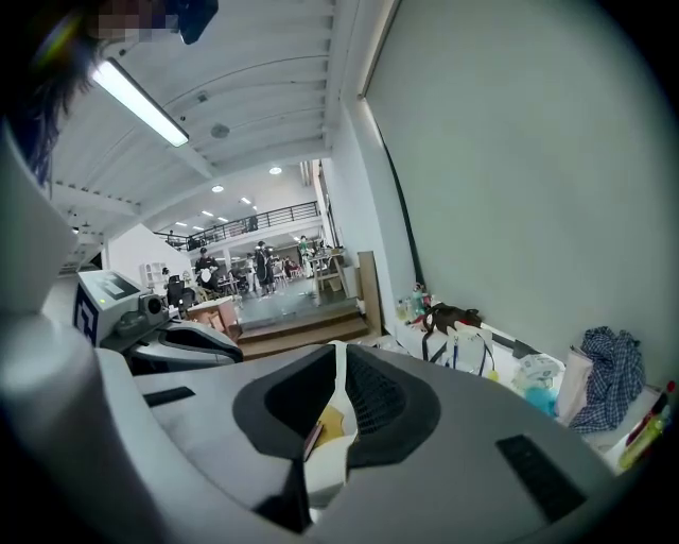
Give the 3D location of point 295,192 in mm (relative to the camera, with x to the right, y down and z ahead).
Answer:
(-1552, -2599, 5070)

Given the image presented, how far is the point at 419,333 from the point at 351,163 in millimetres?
1664

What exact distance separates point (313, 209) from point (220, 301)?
13.363 feet

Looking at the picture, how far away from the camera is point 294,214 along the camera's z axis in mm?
5088

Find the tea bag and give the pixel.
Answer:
(333, 425)

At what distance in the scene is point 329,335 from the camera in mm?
1906

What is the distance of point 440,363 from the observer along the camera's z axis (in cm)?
77.9

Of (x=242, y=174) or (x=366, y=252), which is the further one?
(x=242, y=174)

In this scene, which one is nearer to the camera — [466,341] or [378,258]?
[466,341]

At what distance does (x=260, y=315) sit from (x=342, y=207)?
7.619 ft

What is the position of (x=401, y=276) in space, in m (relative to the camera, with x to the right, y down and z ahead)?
(0.509, 0.063, 1.308)

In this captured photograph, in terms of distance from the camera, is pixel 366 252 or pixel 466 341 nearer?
pixel 466 341

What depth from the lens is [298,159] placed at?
2.14 metres

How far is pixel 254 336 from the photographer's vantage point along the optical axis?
2.04 meters

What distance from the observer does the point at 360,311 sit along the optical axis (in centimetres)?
229.4

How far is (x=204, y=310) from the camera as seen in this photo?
6.138 ft

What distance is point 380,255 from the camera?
1406 mm

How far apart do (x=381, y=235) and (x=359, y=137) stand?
2.957 ft
